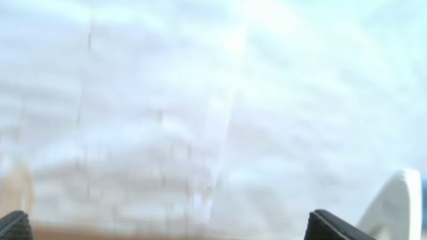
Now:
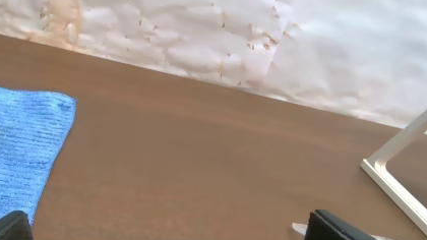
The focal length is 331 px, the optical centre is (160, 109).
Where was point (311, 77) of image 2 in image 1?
[249, 218]
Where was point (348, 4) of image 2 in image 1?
[264, 154]
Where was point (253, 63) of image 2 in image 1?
[195, 211]
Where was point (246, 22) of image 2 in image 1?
[183, 179]
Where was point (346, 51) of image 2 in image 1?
[272, 191]
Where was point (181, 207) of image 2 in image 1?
out of view
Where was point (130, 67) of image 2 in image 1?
[82, 233]
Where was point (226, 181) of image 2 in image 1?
out of view
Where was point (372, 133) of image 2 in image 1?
out of view
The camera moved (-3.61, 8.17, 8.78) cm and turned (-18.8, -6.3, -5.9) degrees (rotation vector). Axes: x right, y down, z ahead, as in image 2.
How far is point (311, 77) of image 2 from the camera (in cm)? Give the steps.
Same point in image 1: (249, 218)
Lens distortion: small
Without the rotation = (249, 218) rotated by (18.8, 6.3, 5.9) degrees = (277, 118)
Disparity in y = 118 − 77 = 41 px
Pixels from centre = 118 − 109 = 9 px
Depth = (focal length × move down − pixels from centre × move ahead) / disparity = (331 × 8.17 − 9 × 8.78) / 41 = (2704.27 − 79.02) / 41 = 2625.25 / 41 = 64.0 cm
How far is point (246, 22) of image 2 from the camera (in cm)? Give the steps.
Same point in image 1: (183, 179)
Lens distortion: small
Without the rotation = (183, 179) rotated by (18.8, 6.3, 5.9) degrees = (218, 73)
Disparity in y = 73 − 22 = 51 px
Pixels from centre = 73 − 109 = -36 px
Depth = (focal length × move down − pixels from centre × move ahead) / disparity = (331 × 8.17 − (-36) × 8.78) / 51 = (2704.27 − (-316.08)) / 51 = 3020.35 / 51 = 59.2 cm
